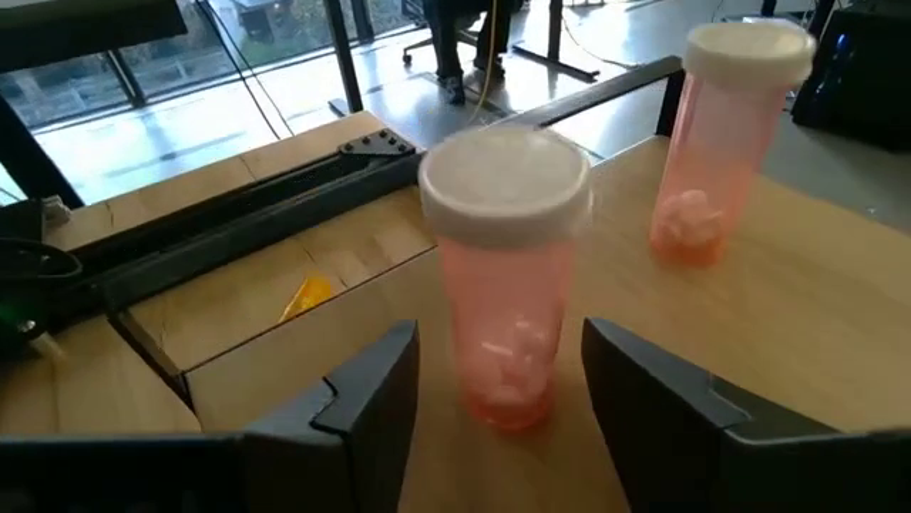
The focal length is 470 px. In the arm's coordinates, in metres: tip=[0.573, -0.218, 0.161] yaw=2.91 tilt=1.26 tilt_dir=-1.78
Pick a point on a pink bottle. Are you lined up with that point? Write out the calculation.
Pink bottle: pixel (504, 175)
Spot straight below the gripper: (509, 336)
Offset right in the picture ~ -0.001 m
Offset up in the picture ~ -0.010 m, ignoring height (the point only appears above the landing spot because of the viewpoint)
Picture right, in the arm's axes = (cos(yaw), sin(yaw)) = (cos(2.91), sin(2.91)) = (-0.973, 0.230)
Picture up, in the arm's axes = (-sin(yaw), cos(yaw)) = (-0.230, -0.973)
Move = offset right * picture right + offset up * picture up = -0.001 * (-0.973, 0.230) + (-0.010) * (-0.230, -0.973) = (0.003, 0.010) m
Goal = tip + move = (0.573, -0.218) + (0.003, 0.010) = (0.576, -0.208) m
Length of the move = sqrt(0.003**2 + 0.010**2) = 0.010 m
Lined up (within 0.02 m)? 0.010 < 0.02, so yes
